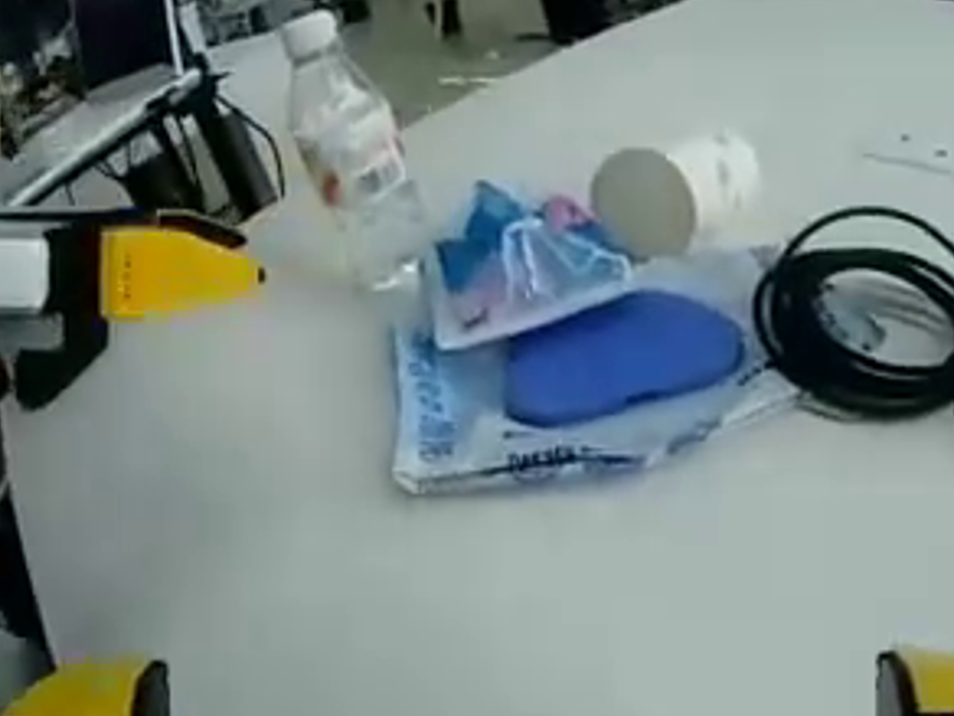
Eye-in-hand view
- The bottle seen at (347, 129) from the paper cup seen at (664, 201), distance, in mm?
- Approximately 177 mm.
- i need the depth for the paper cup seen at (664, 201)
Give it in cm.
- Approximately 34.1 cm.
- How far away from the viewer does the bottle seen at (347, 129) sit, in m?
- Approximately 0.358 m.
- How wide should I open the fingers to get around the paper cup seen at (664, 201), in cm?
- Approximately 5.2 cm.
